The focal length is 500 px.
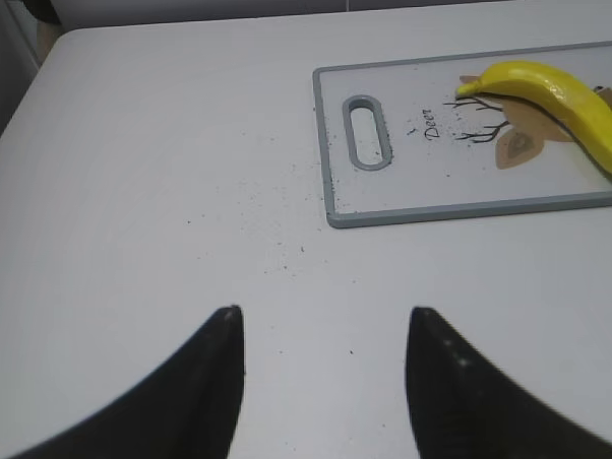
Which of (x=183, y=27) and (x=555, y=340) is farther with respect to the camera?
(x=183, y=27)

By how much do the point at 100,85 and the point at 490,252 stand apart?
0.46 m

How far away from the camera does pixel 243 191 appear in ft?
1.50

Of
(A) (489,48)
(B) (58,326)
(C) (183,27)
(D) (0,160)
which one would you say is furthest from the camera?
(C) (183,27)

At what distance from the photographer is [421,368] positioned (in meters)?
0.11

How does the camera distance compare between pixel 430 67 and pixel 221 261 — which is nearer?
pixel 221 261

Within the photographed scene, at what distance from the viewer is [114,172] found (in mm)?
483

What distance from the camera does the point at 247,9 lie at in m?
0.66

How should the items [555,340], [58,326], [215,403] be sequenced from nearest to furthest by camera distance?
[215,403], [555,340], [58,326]

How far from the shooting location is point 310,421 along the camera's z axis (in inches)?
12.93

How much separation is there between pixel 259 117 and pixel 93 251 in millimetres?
209

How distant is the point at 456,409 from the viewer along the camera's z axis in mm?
85

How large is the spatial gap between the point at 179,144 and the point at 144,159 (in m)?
0.04

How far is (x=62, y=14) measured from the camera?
65.7 cm

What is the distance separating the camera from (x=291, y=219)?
1.419 feet

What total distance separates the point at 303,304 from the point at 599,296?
218 millimetres

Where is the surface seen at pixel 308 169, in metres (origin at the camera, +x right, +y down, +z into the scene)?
(0.002, -0.057, 0.468)

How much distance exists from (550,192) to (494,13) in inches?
11.84

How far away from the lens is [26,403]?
0.35 m

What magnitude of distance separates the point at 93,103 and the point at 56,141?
6.4 cm

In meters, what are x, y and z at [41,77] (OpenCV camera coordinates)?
(-0.309, -0.178, 0.588)

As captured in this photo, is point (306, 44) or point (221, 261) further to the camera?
point (306, 44)

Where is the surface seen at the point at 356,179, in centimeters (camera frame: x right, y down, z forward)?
(4.5, -4.6, 44.8)
